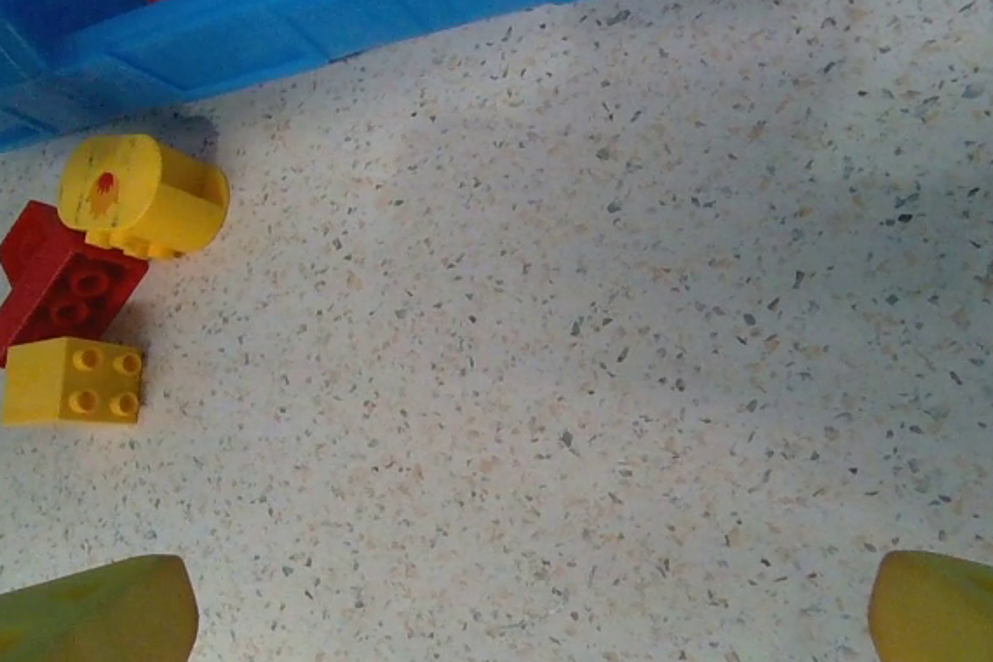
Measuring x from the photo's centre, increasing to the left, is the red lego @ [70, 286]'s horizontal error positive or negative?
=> positive
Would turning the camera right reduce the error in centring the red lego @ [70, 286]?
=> no
